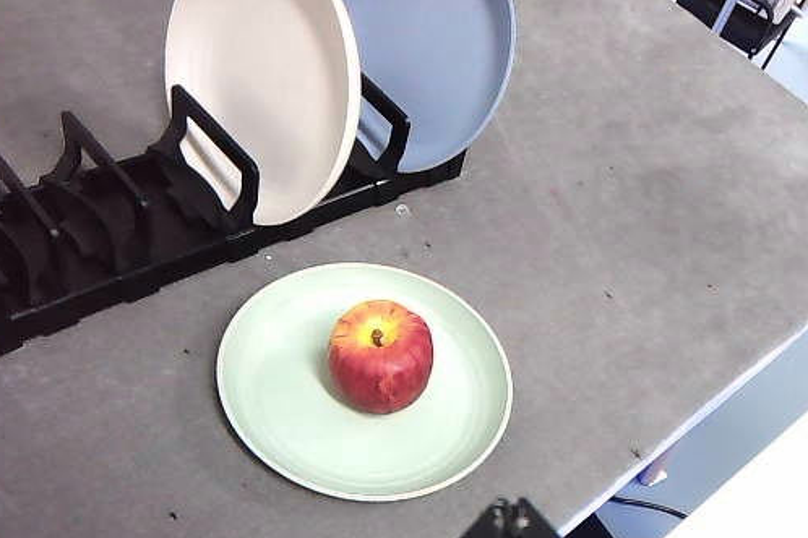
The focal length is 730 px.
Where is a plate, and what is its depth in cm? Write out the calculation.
Position in the image: (341, 451)
Edges: (218, 382), (510, 382)
Apparent span = 510 - 218 = 292 px
Physical span ~ 19.9 cm
Depth = focal length * physical span / apparent span = 730 * 19.9 / 292 = 49.7 cm
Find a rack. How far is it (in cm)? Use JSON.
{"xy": [78, 243], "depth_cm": 50.4}
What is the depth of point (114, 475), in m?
0.444
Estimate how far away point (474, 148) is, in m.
0.712
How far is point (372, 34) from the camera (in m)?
0.621
